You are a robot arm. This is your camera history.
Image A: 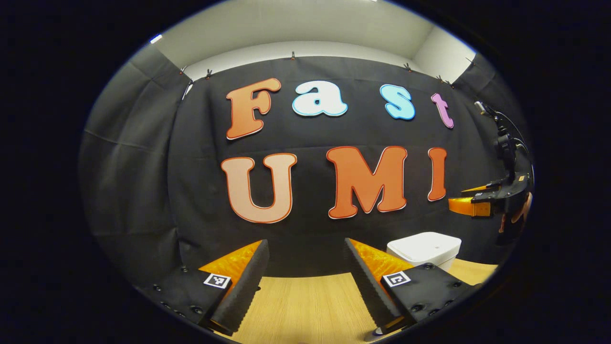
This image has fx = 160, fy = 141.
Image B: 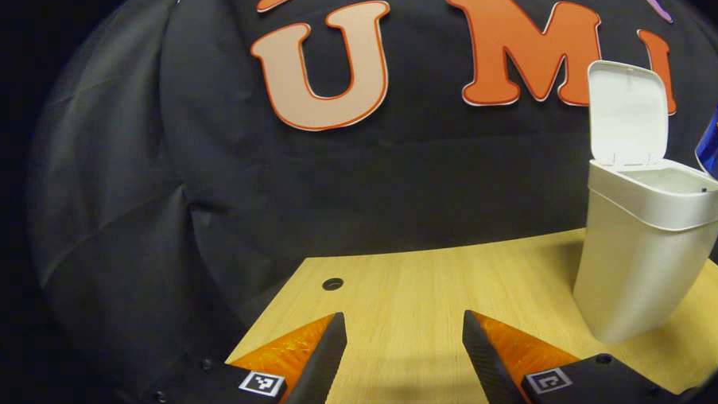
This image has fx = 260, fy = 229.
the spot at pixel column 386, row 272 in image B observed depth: 58.4 cm
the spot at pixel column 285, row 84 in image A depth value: 61.8 cm
